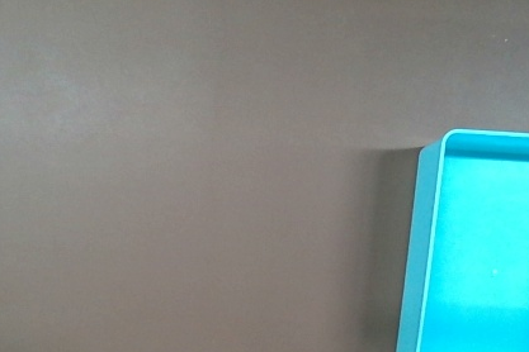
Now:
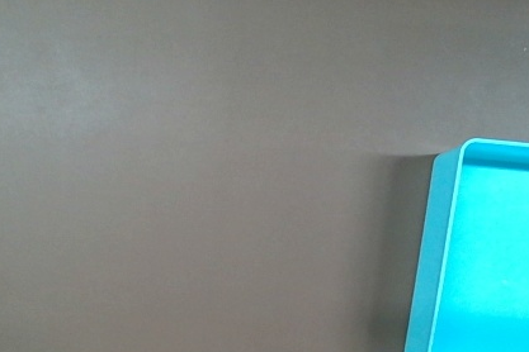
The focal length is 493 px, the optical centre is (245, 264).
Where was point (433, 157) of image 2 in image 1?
[418, 150]
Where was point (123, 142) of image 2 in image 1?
[112, 145]
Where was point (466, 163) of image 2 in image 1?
[448, 155]
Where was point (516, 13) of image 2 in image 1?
[496, 5]
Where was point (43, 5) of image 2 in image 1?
[30, 14]
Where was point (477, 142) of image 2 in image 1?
[458, 133]
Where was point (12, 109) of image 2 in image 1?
[2, 116]
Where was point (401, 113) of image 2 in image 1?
[385, 107]
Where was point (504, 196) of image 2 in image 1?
[491, 187]
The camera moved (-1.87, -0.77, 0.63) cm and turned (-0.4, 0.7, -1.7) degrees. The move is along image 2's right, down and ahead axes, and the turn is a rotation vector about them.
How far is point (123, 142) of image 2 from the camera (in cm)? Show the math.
Same point in image 1: (112, 145)
Lens distortion: small
Corrected for the turn = (112, 145) rotated by (0.4, -0.7, 1.7) degrees = (109, 137)
Parallax in x = 109 - 123 = -14 px
Pixels from centre = 109 - 245 = -136 px
Depth = (focal length * move right - pixels from centre * move ahead) / parallax = (493 * (-1.87) - (-136) * 0.63) / (-14) = (-921.91 - (-85.68)) / (-14) = -836.23 / (-14) = 59.7 cm
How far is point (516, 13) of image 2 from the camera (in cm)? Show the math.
Same point in image 1: (496, 5)
Lens distortion: small
Corrected for the turn = (496, 5) rotated by (0.4, -0.7, 1.7) degrees = (497, 10)
Parallax in x = 497 - 516 = -19 px
Pixels from centre = 497 - 245 = 252 px
Depth = (focal length * move right - pixels from centre * move ahead) / parallax = (493 * (-1.87) - 252 * 0.63) / (-19) = (-921.91 - 158.76) / (-19) = -1080.67 / (-19) = 56.9 cm
